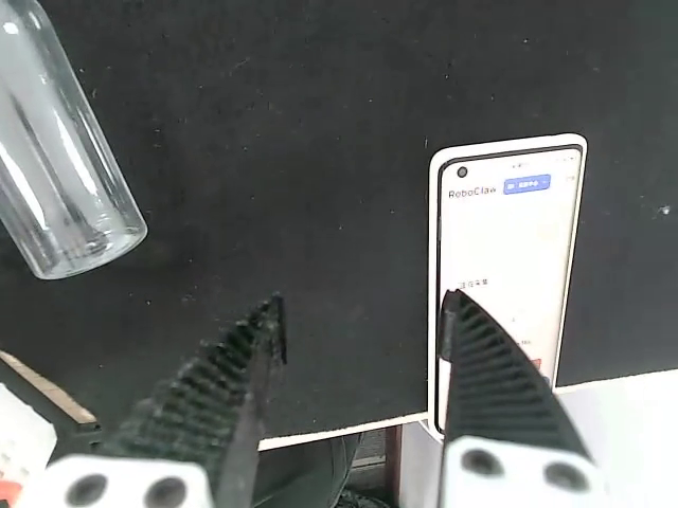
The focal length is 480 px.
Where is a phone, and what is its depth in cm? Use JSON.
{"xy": [504, 196], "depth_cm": 22.0}
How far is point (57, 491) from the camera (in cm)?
7.2
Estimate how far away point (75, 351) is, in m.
0.217
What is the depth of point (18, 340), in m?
0.209
